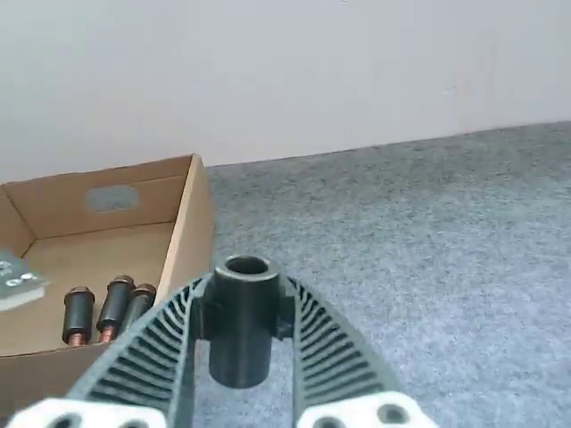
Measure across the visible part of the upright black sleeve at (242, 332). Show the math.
Actual span ≈ 4.2 cm
Endpoints: (240, 388), (245, 256)
Span in the image = √((245 − 240)² + (388 − 256)²) = 132 px
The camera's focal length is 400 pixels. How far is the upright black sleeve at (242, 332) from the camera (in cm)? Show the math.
Distance from the camera = focal length × actual span ÷ span in the image = 400 × 4.2 ÷ 132 = 12.7 cm
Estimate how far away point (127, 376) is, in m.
0.085
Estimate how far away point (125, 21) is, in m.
0.383
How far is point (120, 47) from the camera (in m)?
0.397
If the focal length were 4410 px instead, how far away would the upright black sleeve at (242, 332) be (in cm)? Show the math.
Distance from the camera = focal length × actual span ÷ span in the image = 4410 × 4.2 ÷ 132 = 140.3 cm
